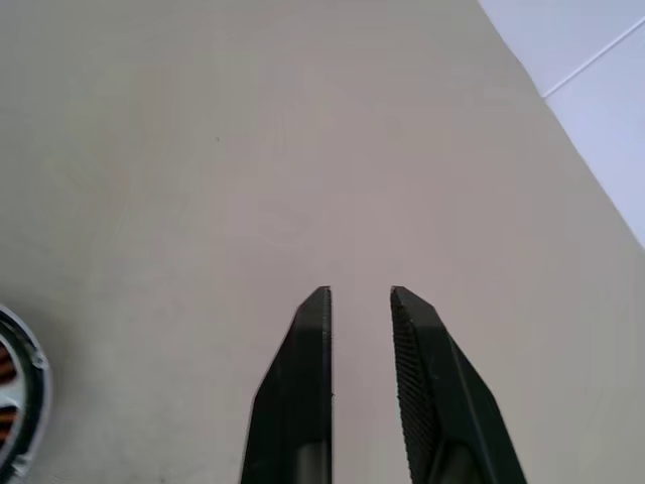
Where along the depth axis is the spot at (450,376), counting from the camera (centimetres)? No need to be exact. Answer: 7
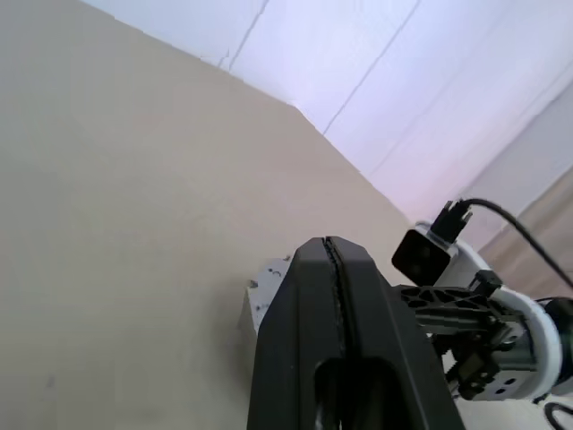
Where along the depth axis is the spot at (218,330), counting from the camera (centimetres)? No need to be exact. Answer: 23
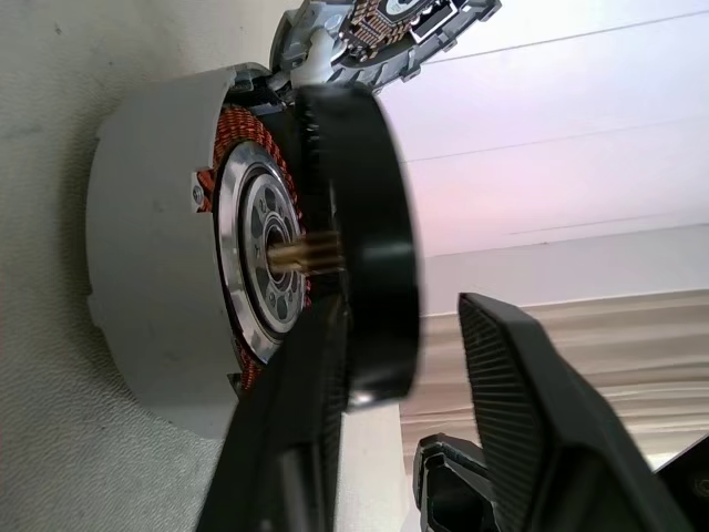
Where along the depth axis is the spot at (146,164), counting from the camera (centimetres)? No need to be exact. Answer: 9
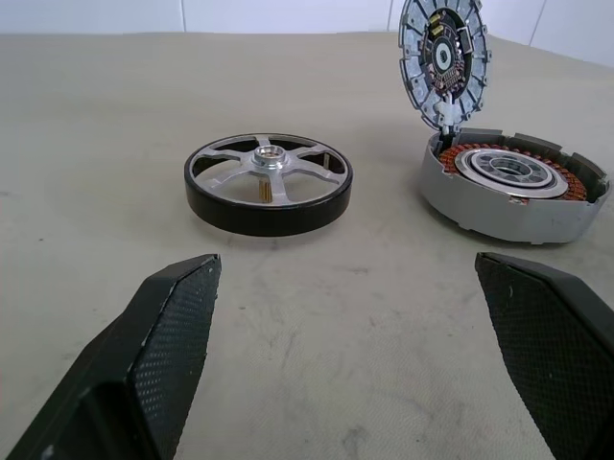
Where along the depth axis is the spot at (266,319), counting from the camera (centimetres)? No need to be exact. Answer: 15
